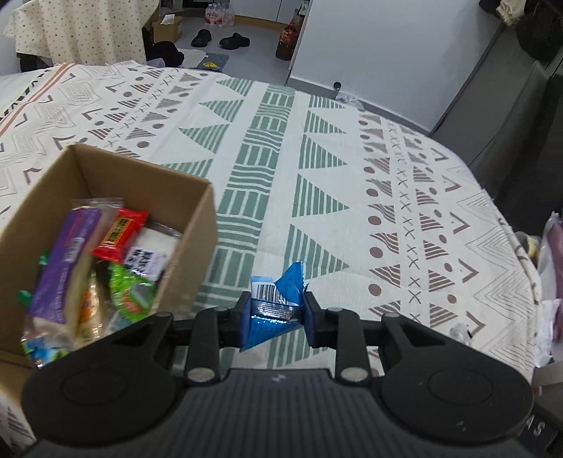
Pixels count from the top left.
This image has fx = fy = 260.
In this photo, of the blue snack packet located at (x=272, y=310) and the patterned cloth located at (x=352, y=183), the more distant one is the patterned cloth.
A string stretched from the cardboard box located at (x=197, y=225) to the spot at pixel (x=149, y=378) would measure 12.3 cm.
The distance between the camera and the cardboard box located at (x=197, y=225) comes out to 16.6 cm.
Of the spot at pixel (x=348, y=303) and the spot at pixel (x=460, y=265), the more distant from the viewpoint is the spot at pixel (x=460, y=265).
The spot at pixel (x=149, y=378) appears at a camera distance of 5.3 cm.
